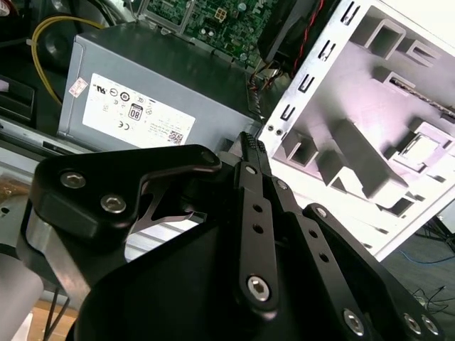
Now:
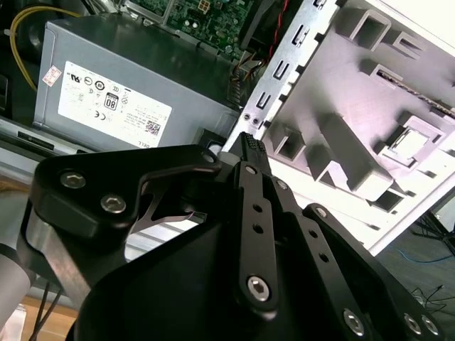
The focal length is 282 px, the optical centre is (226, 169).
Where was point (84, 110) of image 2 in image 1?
[109, 120]
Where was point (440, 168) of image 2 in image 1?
[449, 173]
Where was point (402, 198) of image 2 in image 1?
[412, 203]
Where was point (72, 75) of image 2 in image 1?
[98, 87]
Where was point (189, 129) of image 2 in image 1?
[211, 139]
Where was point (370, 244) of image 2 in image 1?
[378, 247]
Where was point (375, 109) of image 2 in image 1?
[386, 115]
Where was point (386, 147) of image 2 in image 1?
[397, 152]
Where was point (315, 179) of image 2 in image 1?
[326, 184]
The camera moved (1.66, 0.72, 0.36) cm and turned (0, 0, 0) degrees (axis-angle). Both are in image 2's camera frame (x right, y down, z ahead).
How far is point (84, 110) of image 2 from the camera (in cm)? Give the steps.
Match in image 1: (109, 120)
Lens distortion: small
Corrected for the turn = (109, 120) rotated by (0, 0, 0) degrees = (109, 120)
Shift in x = 109 − 84 = 25 px
Pixels from centre = 109 − 226 = -117 px
Depth = (focal length × move right − pixels from centre × move ahead) ÷ shift = (282 × 1.66 − (-117) × 0.36) ÷ 25 = (468.12 − (-42.12)) ÷ 25 = 510.24 ÷ 25 = 20.4 cm
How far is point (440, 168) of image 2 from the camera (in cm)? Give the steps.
Match in image 1: (449, 173)
Lens distortion: small
Corrected for the turn = (449, 173) rotated by (0, 0, 0) degrees = (449, 173)
Shift in x = 449 − 440 = 9 px, too small to triangulate
Estimated depth ≈ 40.7 cm
